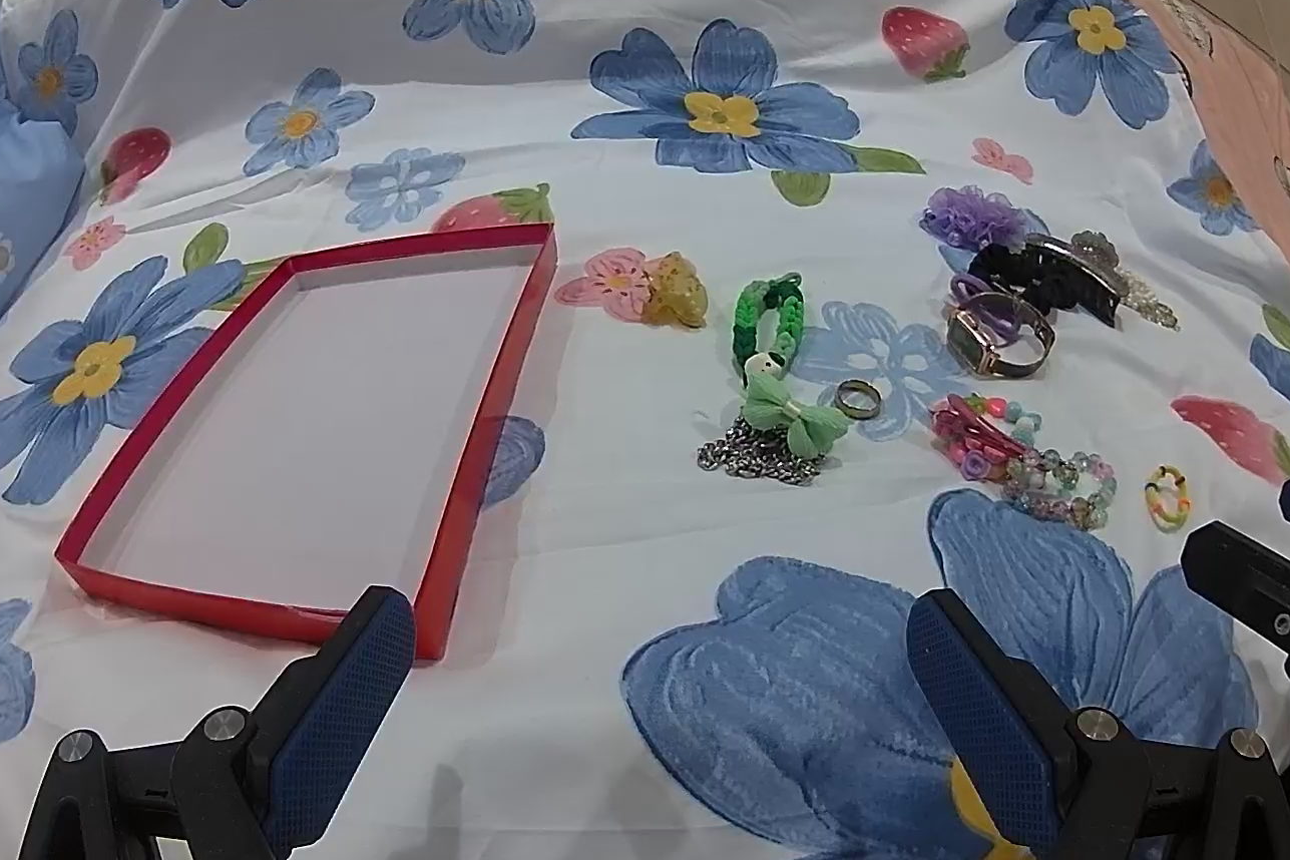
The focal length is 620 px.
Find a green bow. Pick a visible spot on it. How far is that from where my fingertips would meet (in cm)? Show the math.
Where the fingertips would meet: pixel (659, 582), depth ≈ 13.1 cm
Green bow: pixel (815, 428), depth ≈ 24.5 cm
Ahead = object depth - fingertip depth = 24.5 - 13.1 = 11.4 cm
Right of the fingertips ≈ 6.3 cm
Down from the fingertips ≈ -3.2 cm
Distance = √(ahead² + right² + down²) = √(11.4² + 6.3² + (-3.2)²) = 13.4 cm
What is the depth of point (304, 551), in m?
0.219
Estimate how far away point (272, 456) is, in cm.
26.3
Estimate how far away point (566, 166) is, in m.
0.464
